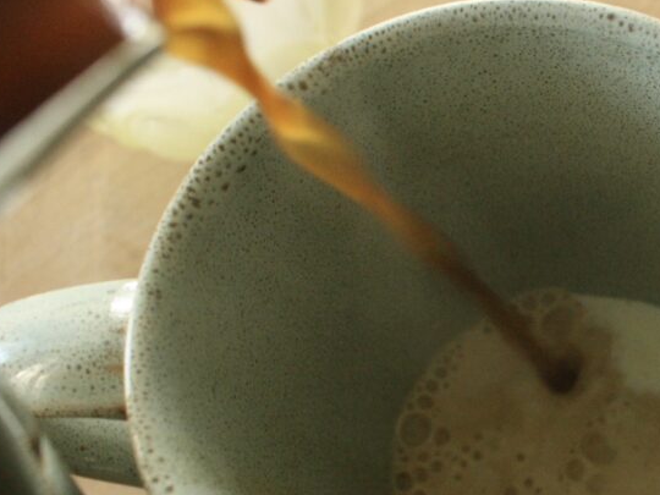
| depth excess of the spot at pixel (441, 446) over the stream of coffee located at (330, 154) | 6.2 centimeters |
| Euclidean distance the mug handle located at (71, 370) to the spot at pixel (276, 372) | 3.6 centimeters |
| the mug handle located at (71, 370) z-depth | 25.1 centimeters |
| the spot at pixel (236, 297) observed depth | 26.6 centimeters |
